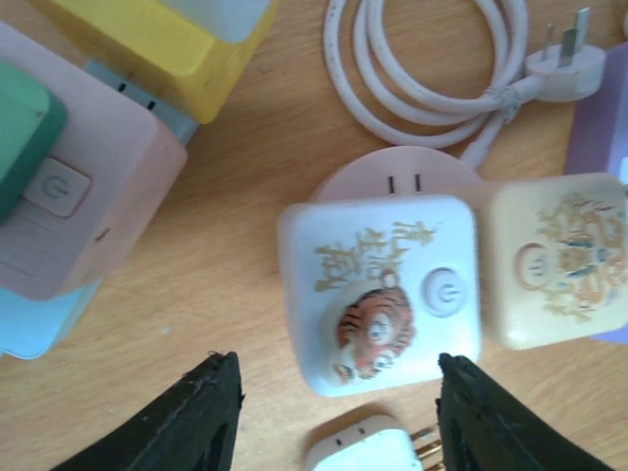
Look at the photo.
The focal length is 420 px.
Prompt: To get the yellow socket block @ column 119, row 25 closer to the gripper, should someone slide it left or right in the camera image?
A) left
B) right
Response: B)

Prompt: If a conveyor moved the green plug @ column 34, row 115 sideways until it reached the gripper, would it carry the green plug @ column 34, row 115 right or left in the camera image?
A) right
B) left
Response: A)

